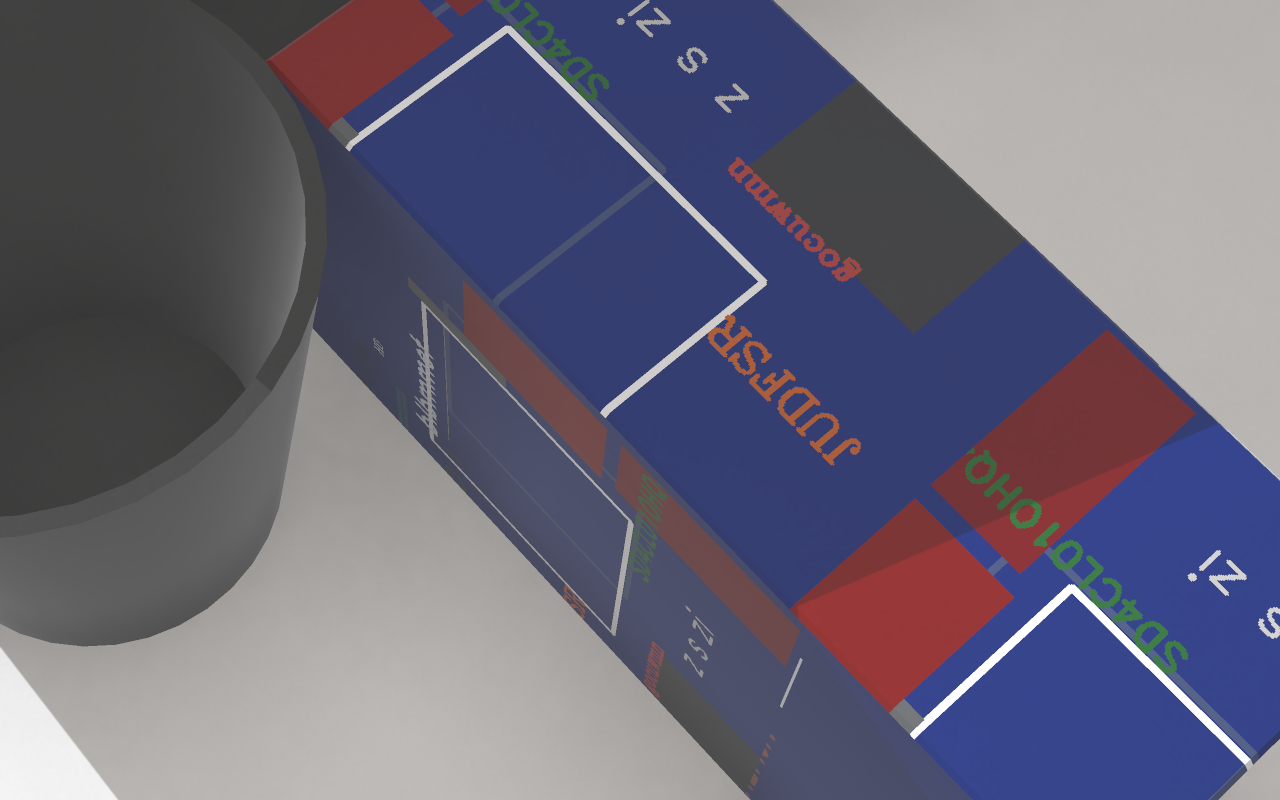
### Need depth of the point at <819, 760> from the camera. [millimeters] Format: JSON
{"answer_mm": 343}

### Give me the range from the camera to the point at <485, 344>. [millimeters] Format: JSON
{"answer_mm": 341}

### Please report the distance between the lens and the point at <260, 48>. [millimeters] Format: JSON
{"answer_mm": 406}

